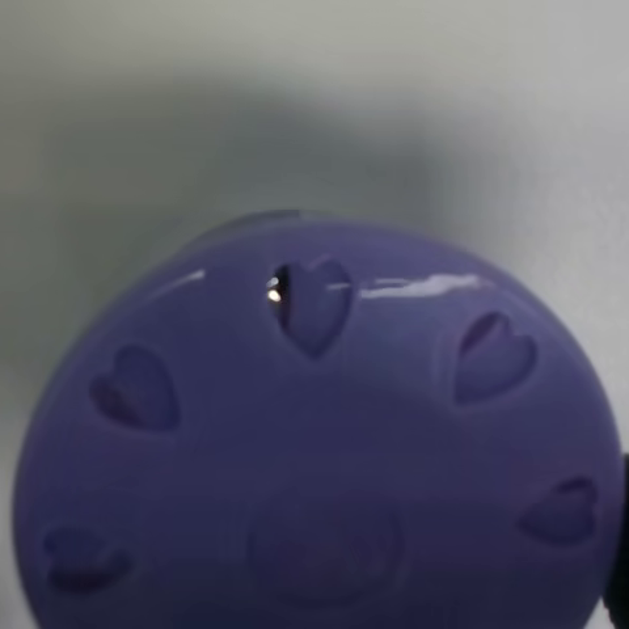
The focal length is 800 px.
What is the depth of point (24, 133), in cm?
13.7
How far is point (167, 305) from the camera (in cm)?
8.5
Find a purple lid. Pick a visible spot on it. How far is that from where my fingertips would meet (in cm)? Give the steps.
Where the fingertips would meet: pixel (275, 513), depth ~ 12.0 cm
Purple lid: pixel (323, 446), depth ~ 9.0 cm
Ahead = object depth - fingertip depth = 9.0 - 12.0 = -3.0 cm
Right of the fingertips ~ 0.5 cm
Down from the fingertips ~ -1.5 cm
Distance = sqrt(ahead**2 + right**2 + down**2) = sqrt((-3.0)**2 + 0.5**2 + (-1.5)**2) = 3.4 cm
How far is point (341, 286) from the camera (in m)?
0.086
